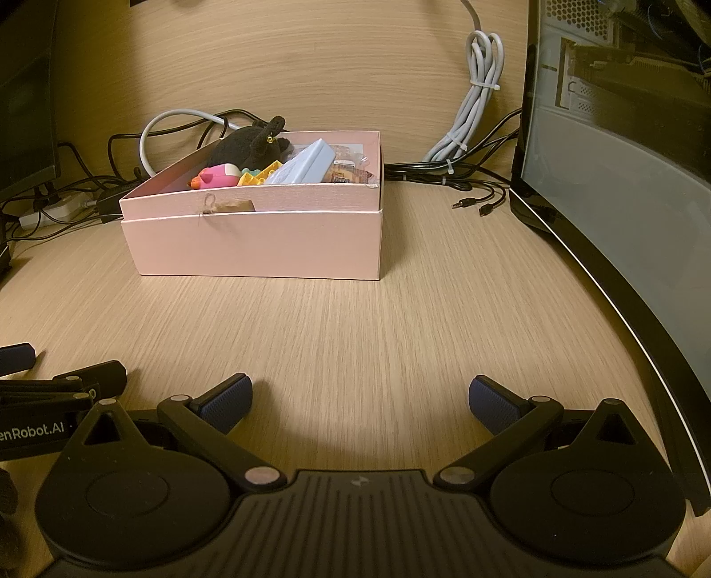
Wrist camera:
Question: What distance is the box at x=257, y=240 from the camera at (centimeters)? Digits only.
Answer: 21.1

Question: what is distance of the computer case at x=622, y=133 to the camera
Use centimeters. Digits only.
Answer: 15.4

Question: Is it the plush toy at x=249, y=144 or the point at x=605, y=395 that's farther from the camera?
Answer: plush toy at x=249, y=144

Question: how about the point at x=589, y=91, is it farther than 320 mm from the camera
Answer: nope

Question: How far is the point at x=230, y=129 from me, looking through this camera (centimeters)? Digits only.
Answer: 36.5

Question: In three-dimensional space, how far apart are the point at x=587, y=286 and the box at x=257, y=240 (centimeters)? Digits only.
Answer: 25.5

